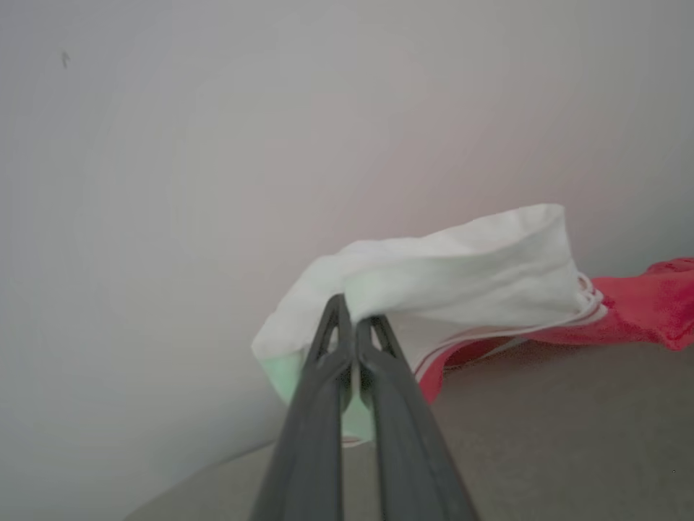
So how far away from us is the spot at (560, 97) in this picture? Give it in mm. I'd say 295 millimetres.
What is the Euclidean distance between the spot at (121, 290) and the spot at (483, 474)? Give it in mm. Around 367 millimetres.
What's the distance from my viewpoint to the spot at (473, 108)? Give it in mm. About 291 millimetres.
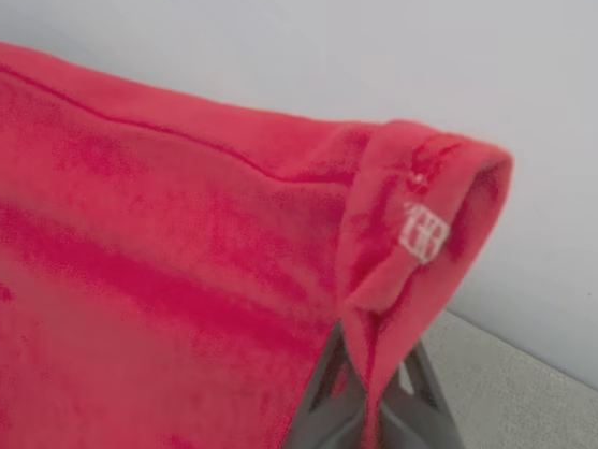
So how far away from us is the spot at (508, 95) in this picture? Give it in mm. I'd say 381 millimetres.
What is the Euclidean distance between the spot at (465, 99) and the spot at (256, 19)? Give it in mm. Around 184 millimetres.
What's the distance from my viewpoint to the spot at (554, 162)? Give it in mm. About 404 millimetres.
